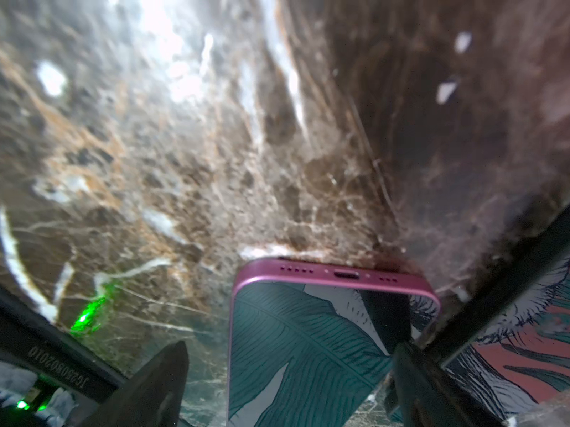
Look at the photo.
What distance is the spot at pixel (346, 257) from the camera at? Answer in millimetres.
77 millimetres.
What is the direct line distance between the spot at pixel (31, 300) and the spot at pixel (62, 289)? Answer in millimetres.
Roughly 17 millimetres.
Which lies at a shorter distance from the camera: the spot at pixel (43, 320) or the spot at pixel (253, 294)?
That's the spot at pixel (253, 294).
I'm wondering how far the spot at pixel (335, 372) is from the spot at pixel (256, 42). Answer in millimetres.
Around 115 millimetres.
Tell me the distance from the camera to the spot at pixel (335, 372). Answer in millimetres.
104 millimetres.
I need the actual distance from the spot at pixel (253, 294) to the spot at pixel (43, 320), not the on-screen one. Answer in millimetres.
Somewhere around 96 millimetres.
